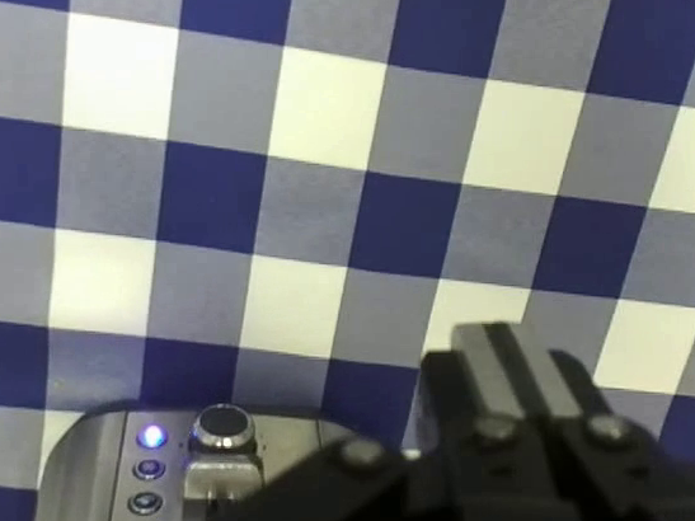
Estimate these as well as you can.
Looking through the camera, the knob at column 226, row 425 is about 365 millimeters away.
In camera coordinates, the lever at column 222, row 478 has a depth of 348 millimeters.
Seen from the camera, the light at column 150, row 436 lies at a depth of 372 millimeters.
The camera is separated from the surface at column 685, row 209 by 398 millimeters.
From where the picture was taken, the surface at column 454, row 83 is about 369 millimeters away.
